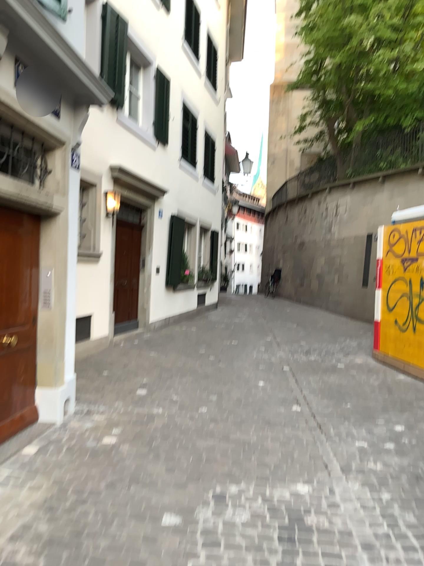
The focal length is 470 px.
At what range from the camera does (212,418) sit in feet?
15.0

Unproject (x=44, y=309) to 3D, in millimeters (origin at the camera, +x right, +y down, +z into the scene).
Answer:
(-1477, 247, 4133)

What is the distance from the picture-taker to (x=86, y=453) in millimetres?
3592

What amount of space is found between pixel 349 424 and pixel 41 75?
404cm

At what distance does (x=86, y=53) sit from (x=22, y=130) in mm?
1810

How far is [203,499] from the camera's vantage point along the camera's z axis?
3.01m

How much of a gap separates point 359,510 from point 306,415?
1.78 m

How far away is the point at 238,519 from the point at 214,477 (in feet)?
1.77

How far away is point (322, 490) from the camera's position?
3221mm

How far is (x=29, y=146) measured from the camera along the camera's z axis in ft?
12.2

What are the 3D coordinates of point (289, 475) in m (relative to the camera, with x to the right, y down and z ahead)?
(0.56, 1.41, 3.44)

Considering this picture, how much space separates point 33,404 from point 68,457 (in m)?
0.80

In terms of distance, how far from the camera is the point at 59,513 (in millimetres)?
2758

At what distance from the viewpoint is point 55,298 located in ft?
13.6

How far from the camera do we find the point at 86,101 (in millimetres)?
4230

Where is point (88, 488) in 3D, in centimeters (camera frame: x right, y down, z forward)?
(-81, 134, 306)

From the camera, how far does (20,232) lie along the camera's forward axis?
3.78 m
